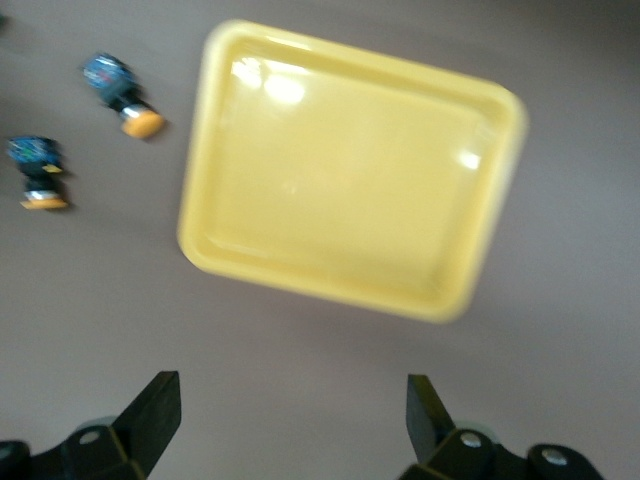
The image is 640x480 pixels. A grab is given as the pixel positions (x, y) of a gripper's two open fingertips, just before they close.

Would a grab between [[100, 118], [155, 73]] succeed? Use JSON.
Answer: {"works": true}

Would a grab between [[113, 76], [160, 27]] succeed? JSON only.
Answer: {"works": false, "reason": "finger_hits_object"}

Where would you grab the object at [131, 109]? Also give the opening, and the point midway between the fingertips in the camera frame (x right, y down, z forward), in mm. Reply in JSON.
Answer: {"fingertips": [[106, 112], [148, 81]], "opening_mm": 58, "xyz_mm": [-210, -156, 413]}

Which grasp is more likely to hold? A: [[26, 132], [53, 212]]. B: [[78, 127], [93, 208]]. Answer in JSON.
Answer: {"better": "A", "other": "misses"}

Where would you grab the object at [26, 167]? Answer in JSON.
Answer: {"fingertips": [[18, 173], [78, 159]]}

